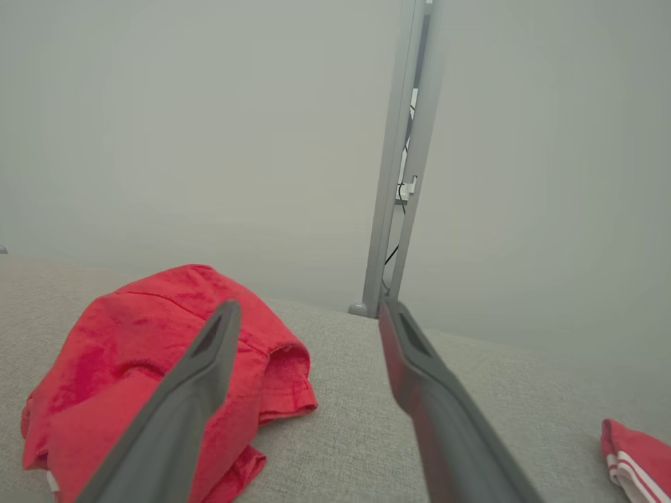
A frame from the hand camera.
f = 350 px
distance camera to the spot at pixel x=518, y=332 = 67 cm.
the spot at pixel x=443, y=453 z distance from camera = 6 cm.
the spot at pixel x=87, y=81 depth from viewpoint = 64 cm.
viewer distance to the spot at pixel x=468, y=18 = 54 cm.
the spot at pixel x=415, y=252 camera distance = 66 cm.
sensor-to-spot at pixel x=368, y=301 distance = 71 cm.
